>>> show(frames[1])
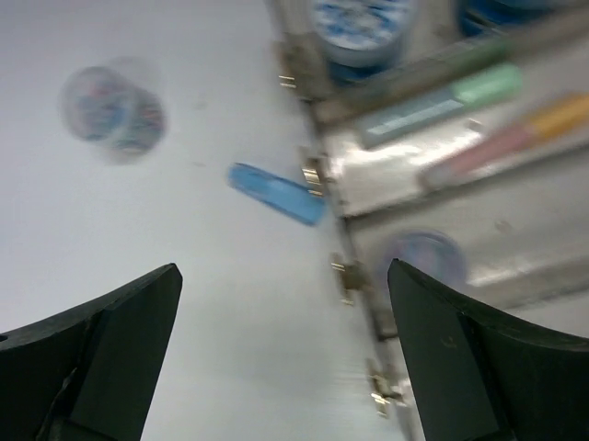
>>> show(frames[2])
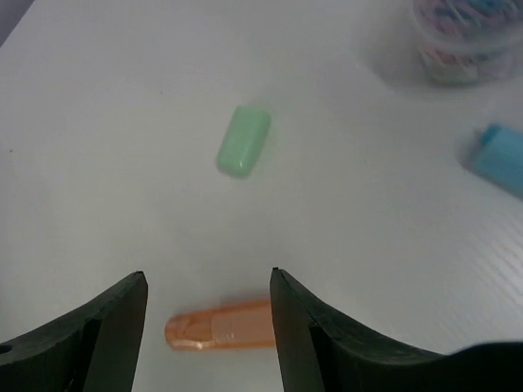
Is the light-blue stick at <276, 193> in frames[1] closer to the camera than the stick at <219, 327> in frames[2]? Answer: no
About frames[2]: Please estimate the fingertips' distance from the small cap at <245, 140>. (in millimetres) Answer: 119 millimeters
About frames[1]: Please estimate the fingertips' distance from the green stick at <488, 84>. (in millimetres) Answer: 203 millimeters
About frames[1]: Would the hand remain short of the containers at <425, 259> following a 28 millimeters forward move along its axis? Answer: yes
